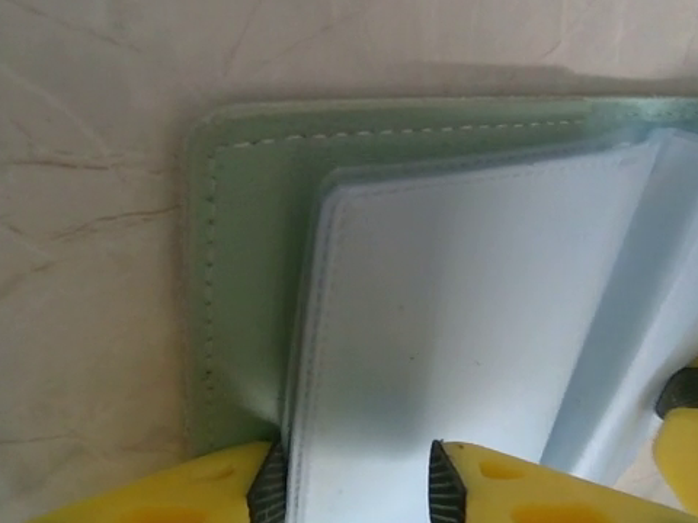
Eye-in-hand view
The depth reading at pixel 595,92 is 8.9 centimetres.
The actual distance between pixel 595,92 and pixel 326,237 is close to 5.2 centimetres.
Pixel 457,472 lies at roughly 7.6 centimetres from the camera.
